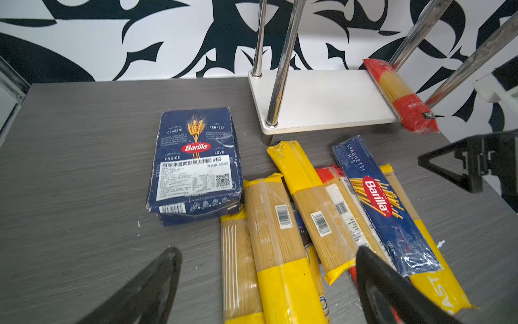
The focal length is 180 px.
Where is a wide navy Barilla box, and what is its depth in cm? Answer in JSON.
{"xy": [197, 178], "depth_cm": 30.3}
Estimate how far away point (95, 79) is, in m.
0.492
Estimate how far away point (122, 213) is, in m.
0.321
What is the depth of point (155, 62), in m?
0.506
